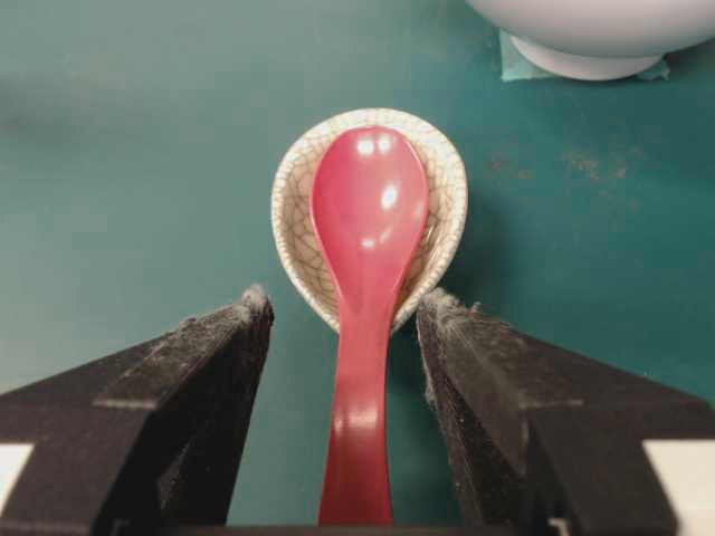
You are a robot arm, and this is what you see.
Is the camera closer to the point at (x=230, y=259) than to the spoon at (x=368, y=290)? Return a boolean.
false
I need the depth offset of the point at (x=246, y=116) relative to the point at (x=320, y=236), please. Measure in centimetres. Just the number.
6.9
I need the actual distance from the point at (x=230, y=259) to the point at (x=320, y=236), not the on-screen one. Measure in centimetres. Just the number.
4.1
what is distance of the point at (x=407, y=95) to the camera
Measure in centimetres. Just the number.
30.9
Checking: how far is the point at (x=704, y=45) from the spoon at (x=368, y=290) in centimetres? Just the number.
20.1
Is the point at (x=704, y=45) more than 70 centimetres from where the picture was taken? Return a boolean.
false
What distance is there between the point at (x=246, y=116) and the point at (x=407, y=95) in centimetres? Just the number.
6.9
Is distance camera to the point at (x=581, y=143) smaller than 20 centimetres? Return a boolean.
false
